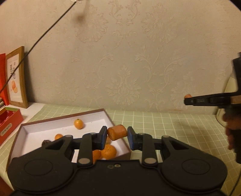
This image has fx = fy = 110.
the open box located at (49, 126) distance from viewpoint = 13.4 inches.
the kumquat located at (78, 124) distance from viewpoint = 13.7 inches.
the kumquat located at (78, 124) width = 1.4 inches.
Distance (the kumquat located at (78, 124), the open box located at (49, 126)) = 4.5 inches.
